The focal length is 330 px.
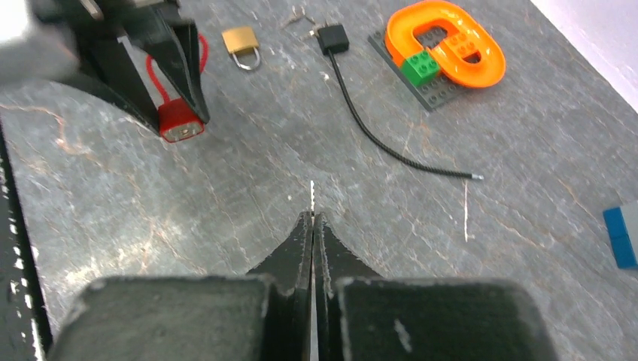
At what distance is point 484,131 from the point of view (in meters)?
0.390

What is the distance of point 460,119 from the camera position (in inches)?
15.42

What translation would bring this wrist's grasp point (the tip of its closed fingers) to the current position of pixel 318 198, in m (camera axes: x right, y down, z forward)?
(0.003, 0.001, 0.181)

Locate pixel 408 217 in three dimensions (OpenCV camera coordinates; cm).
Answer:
(9.4, 3.7, 33.6)

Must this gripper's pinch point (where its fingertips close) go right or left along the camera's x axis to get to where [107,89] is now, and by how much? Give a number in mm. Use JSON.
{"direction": "left", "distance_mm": 135}

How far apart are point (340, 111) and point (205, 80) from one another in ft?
0.516

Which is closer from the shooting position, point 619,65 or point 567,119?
point 567,119

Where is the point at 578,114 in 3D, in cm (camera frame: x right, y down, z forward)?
(34.1, -8.7, 42.0)

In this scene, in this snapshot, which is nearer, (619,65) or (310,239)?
(310,239)

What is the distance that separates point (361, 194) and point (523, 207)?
0.184 metres

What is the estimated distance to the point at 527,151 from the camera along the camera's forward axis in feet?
1.271

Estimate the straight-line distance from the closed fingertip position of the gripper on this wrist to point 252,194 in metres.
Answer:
0.185

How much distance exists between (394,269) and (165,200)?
23.0cm

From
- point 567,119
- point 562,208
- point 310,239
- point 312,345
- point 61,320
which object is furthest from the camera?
point 567,119

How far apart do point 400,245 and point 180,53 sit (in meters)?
0.252

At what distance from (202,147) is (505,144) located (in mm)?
347

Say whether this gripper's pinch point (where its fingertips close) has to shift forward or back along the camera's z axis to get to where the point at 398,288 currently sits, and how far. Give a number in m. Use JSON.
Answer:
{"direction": "back", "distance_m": 0.116}

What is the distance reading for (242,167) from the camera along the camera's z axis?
333 millimetres

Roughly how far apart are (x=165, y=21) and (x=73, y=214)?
21.6 centimetres

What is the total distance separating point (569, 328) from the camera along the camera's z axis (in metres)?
0.314

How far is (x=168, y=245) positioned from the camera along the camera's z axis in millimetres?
296

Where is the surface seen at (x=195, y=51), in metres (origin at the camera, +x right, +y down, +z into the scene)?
(-0.099, -0.105, 0.262)

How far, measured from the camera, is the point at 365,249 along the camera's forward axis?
317mm

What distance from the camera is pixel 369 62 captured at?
0.408 m

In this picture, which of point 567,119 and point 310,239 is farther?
point 567,119

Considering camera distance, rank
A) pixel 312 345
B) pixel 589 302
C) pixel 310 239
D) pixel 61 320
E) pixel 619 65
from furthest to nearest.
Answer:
pixel 619 65 → pixel 589 302 → pixel 61 320 → pixel 310 239 → pixel 312 345

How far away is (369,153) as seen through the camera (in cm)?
35.8
